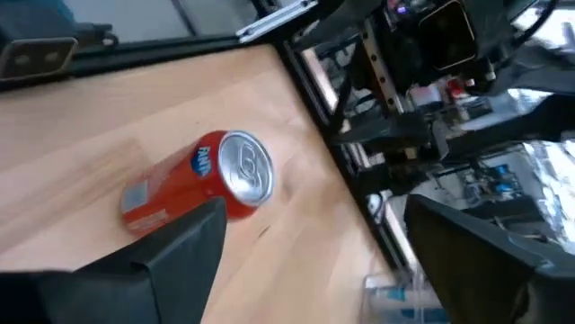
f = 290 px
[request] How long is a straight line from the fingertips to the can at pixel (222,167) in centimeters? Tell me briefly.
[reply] Estimated at 8.6 centimetres.
